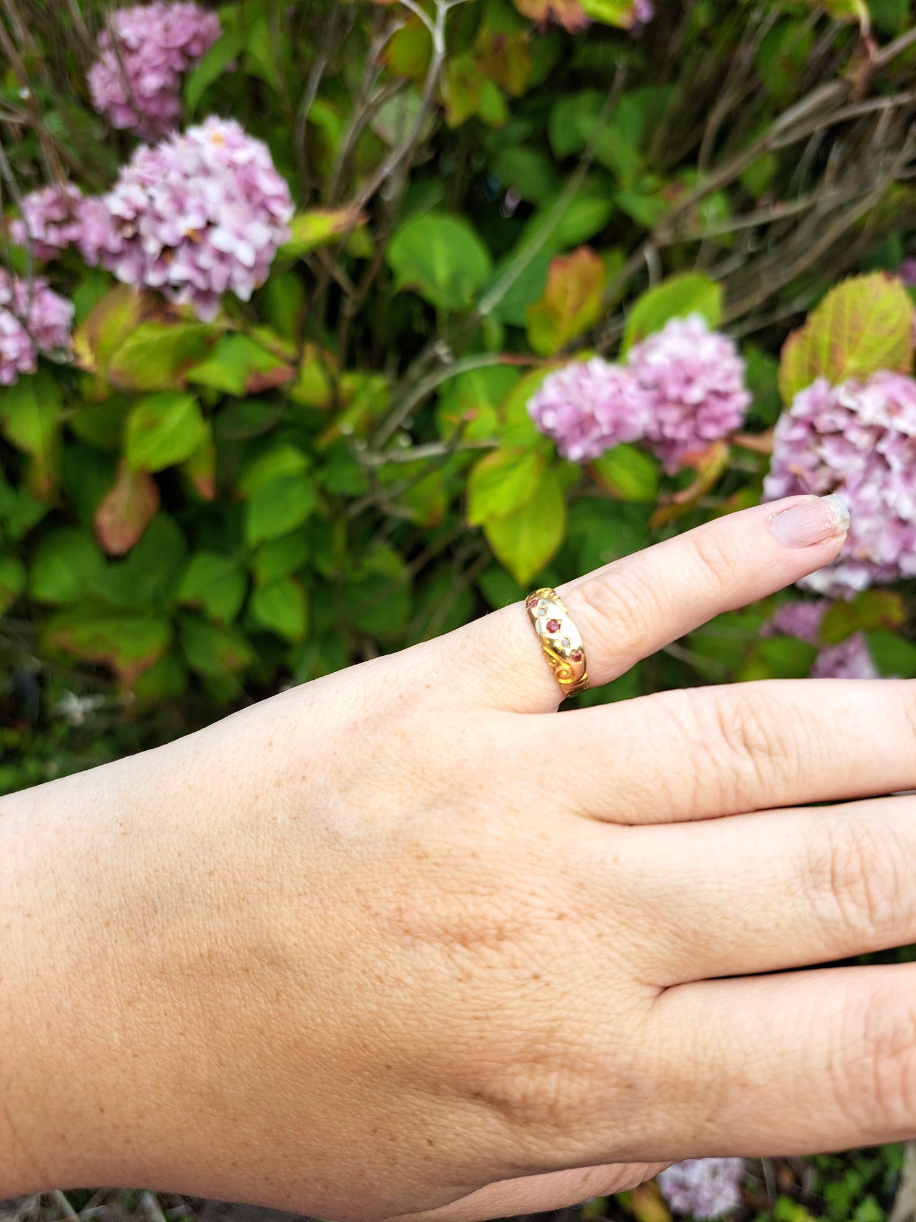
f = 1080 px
(1) Give me the longest visible dimension of the antique gold ring located at (558,640). In m, please.
Solution: 0.018 m.
